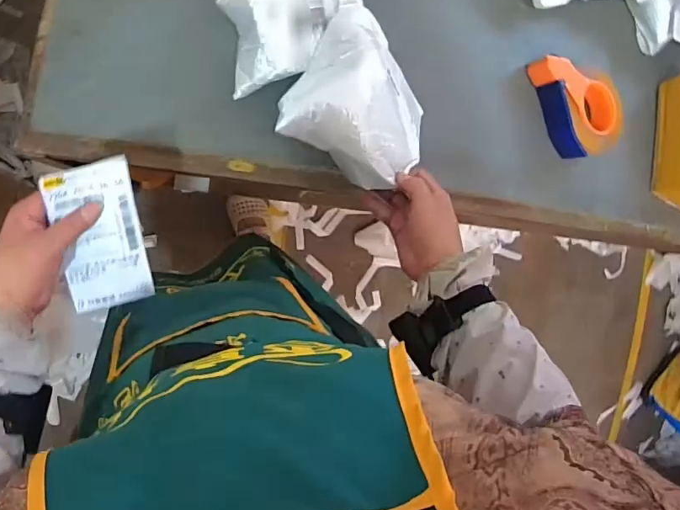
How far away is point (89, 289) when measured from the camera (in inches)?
16.72

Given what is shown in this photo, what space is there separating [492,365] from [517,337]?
3.4cm

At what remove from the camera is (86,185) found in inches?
15.38

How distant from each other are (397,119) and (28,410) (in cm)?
44.6

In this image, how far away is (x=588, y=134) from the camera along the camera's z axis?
2.239 feet

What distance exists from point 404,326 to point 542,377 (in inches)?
6.23

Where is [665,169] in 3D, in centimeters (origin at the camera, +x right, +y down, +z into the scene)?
(59.5, -12.9, 78.7)

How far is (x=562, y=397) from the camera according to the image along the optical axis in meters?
0.405

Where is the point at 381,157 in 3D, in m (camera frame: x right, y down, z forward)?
(0.044, -0.098, 0.521)

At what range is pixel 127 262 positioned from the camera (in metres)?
0.427

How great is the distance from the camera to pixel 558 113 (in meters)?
0.688

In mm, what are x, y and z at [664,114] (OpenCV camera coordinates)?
(596, -222, 768)

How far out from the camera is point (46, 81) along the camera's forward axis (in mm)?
513

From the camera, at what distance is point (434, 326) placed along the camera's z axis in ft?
1.653

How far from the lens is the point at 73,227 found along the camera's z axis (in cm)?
38.1
